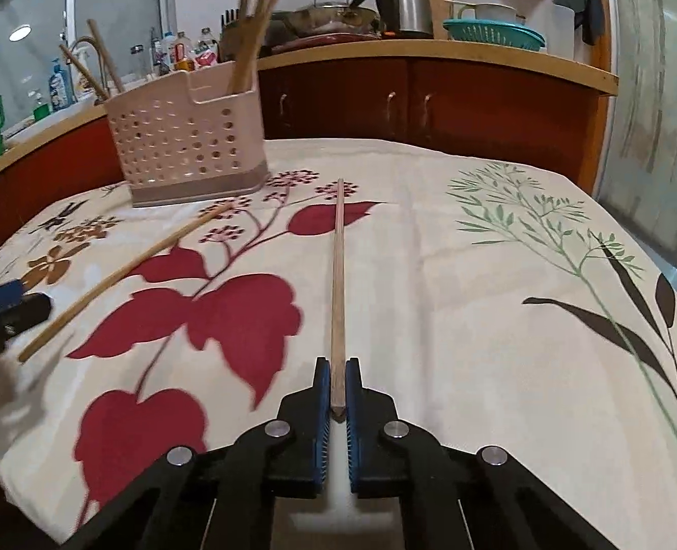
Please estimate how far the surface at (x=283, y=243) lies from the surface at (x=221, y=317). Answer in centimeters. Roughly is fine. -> Approximately 8 cm.
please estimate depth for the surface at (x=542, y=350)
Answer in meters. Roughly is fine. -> 0.13 m or so.
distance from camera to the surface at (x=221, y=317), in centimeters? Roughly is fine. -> Roughly 17 cm from the viewpoint.
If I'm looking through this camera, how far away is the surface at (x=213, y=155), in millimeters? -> The camera is 288 mm from the surface at (x=213, y=155).
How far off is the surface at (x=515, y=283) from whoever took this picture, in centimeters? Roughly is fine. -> It's 17 cm away.
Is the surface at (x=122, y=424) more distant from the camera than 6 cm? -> yes
